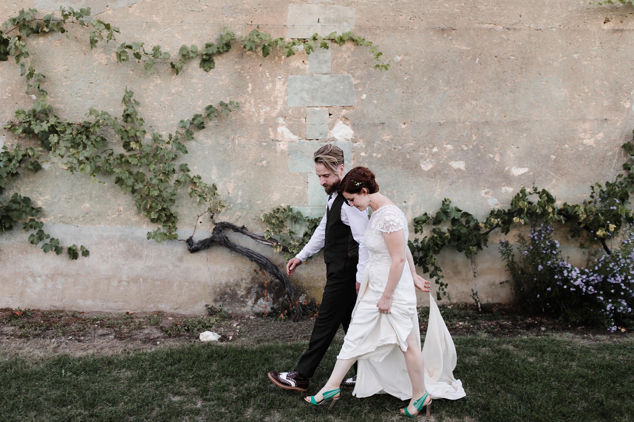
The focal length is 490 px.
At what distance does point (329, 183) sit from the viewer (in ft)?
10.2

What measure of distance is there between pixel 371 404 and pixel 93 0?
13.4 ft

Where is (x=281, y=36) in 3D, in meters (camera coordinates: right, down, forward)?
(-0.33, -1.59, 4.47)

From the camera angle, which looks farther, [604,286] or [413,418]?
[604,286]

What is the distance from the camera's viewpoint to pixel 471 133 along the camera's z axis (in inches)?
180

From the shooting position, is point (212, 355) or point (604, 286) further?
point (604, 286)

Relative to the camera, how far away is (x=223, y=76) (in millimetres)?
4492

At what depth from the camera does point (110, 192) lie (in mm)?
4555

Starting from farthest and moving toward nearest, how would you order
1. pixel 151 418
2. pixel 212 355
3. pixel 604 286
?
pixel 604 286, pixel 212 355, pixel 151 418

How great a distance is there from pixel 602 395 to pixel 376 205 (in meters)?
1.90

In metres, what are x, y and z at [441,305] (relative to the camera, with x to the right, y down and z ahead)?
(1.22, 0.93, 4.78)

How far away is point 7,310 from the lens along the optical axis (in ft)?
14.8

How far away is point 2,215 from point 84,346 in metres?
1.54

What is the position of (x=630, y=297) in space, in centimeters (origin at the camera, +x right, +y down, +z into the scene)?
(275, 76, 430)

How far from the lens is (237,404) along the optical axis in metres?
3.01

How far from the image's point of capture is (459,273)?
4.77m

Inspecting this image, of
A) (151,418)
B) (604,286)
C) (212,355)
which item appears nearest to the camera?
(151,418)

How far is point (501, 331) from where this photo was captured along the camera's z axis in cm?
434

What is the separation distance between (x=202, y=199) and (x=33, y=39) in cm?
206

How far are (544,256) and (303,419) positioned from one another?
2876mm

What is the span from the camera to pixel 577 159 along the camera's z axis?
4.64 meters

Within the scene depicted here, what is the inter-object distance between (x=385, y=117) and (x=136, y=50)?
230 cm
